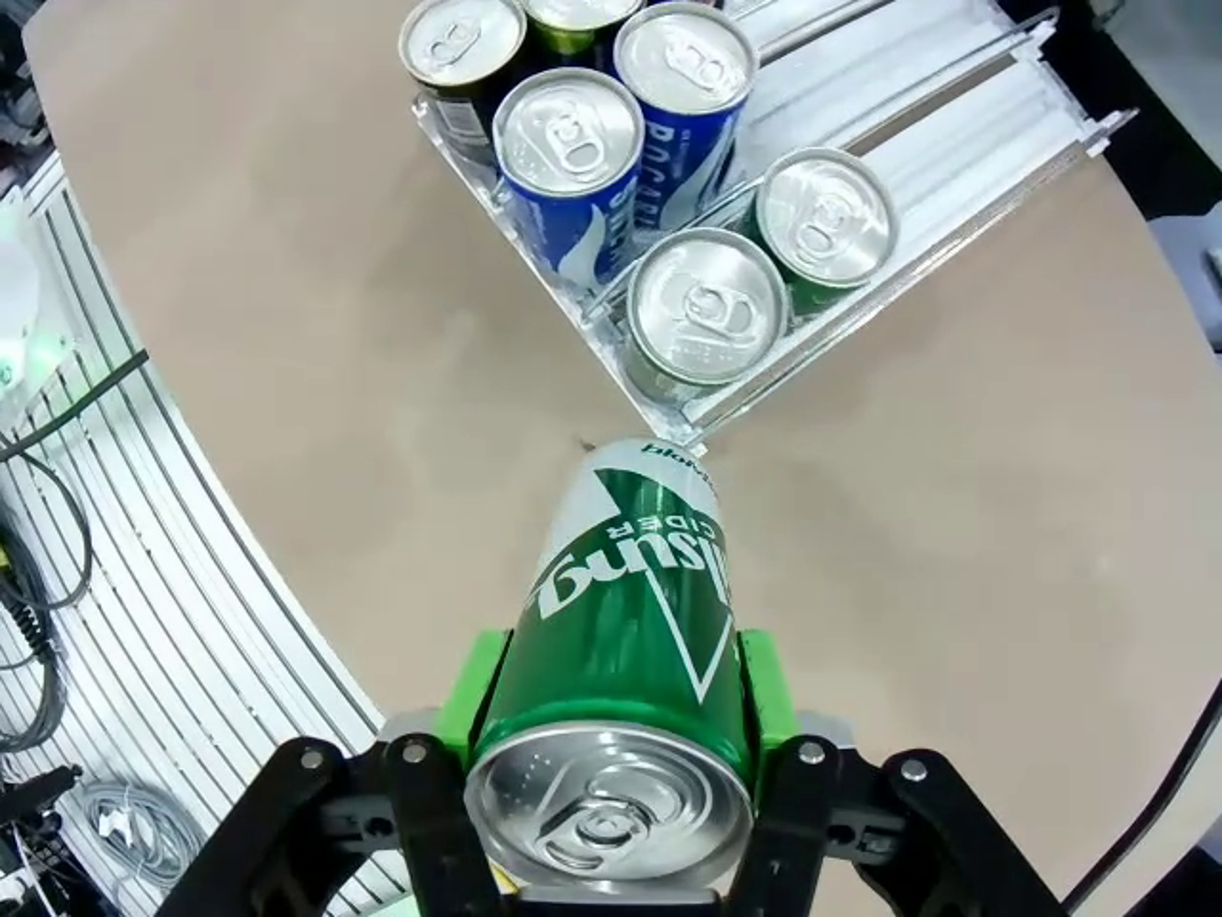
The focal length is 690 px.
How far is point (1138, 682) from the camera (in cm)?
36.1
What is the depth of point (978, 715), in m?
0.363
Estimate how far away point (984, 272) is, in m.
0.352
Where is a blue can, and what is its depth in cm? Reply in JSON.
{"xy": [569, 125], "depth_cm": 21.3}
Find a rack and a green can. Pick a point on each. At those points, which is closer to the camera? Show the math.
Rack: pixel (940, 90), depth ≈ 34.5 cm
Green can: pixel (613, 768), depth ≈ 9.6 cm
Depths: 9.6 < 34.5
Answer: green can
